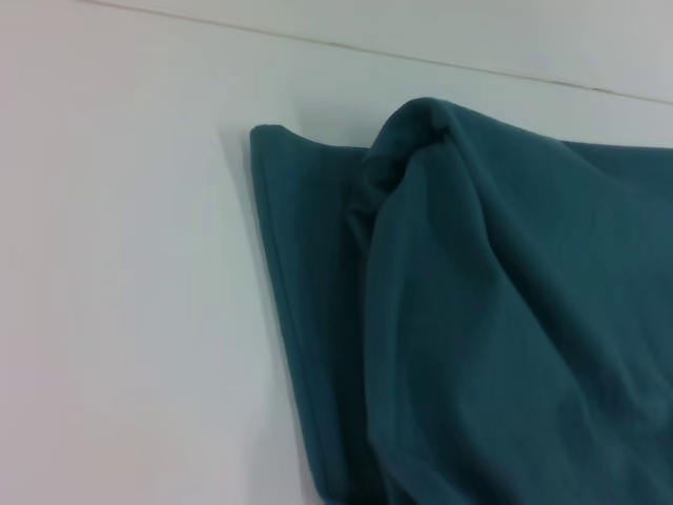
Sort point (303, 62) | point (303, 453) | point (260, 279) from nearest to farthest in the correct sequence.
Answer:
point (303, 453), point (260, 279), point (303, 62)

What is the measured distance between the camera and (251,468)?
201 millimetres

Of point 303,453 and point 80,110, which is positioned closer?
point 303,453

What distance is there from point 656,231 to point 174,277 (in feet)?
0.795

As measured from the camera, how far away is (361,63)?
323mm

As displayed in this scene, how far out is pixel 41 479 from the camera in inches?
7.03

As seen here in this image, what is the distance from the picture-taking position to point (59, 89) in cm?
24.8

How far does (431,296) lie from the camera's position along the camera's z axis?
23.2 cm

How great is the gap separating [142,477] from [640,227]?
10.02 inches

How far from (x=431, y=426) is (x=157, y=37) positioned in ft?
0.653

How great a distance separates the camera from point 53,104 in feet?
0.799

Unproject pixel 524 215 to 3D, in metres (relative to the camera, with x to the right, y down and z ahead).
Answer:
(0.082, -0.017, 0.269)

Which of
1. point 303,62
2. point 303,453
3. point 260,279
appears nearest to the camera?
point 303,453

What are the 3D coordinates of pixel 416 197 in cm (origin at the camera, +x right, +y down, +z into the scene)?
(3.3, -2.3, 24.4)

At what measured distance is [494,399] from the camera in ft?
0.719

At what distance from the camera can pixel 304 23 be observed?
12.70 inches

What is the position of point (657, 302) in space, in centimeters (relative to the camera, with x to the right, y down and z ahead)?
(15.4, 2.1, 30.4)

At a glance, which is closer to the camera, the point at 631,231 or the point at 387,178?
the point at 387,178

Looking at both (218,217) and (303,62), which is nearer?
(218,217)

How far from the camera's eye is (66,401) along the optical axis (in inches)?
7.52

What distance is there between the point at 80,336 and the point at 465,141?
0.155 m

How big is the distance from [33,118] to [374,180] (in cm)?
13.0

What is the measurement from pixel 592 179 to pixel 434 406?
0.503 feet
